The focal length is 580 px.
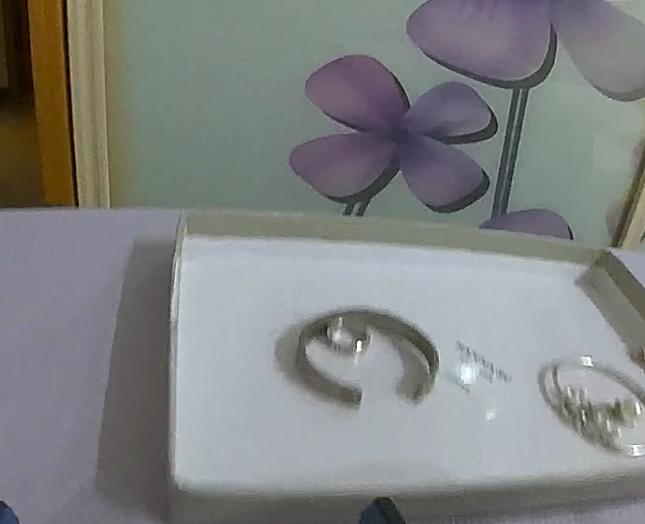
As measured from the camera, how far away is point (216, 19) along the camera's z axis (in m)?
0.62

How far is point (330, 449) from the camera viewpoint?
0.721ft

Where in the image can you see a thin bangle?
(608, 406)

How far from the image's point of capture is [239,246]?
12.90 inches

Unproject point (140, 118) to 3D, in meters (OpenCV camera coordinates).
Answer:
(-0.210, -0.180, 0.662)

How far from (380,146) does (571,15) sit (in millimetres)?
333

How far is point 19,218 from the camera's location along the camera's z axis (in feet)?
1.13

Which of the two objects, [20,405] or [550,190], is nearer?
[20,405]

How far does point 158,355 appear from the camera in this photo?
9.94 inches

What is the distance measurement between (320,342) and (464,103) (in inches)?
21.66

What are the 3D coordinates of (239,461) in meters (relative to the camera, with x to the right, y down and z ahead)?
(-0.030, 0.074, 0.206)

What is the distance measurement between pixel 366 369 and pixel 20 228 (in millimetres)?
236

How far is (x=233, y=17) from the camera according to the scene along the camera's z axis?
0.62 meters

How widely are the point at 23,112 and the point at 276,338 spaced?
131.98 inches

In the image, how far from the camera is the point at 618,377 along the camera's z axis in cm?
29.6

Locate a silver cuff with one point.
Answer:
(359,364)

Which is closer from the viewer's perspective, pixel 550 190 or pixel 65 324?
pixel 65 324

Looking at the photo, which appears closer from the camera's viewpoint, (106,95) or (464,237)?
(464,237)

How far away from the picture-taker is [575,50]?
70.9 cm
